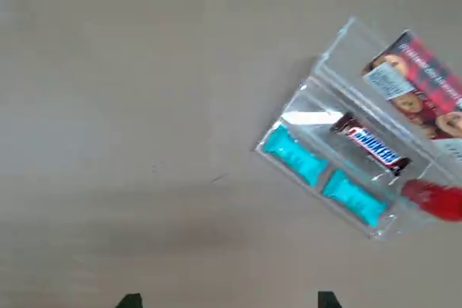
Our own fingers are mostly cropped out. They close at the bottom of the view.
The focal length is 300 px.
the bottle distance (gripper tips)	37.8 centimetres
